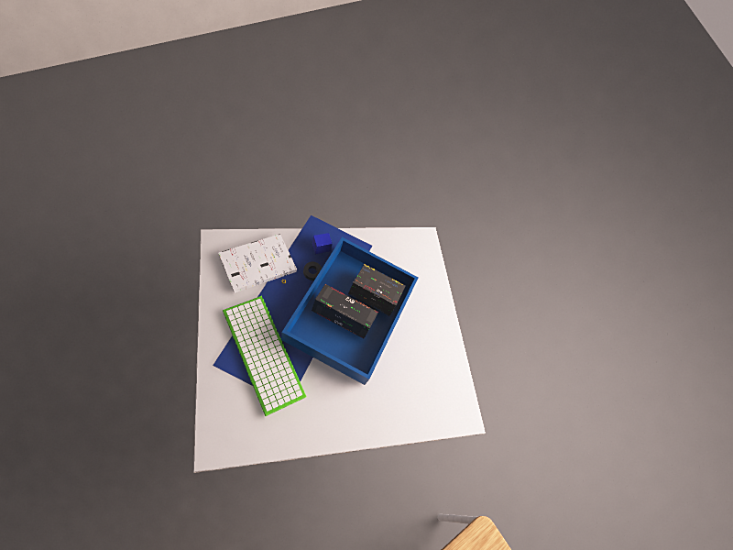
Input: Which is the closer of the two, point <289, 151> or point <479, 398>?
Output: Point <479, 398>
Input: Range to the keyboard located at <264, 356>? A rough figure will do.
Output: 4 feet
Input: So how far away from us is the box located at <377, 290> in this picture? A rough figure will do.
Output: 5 feet
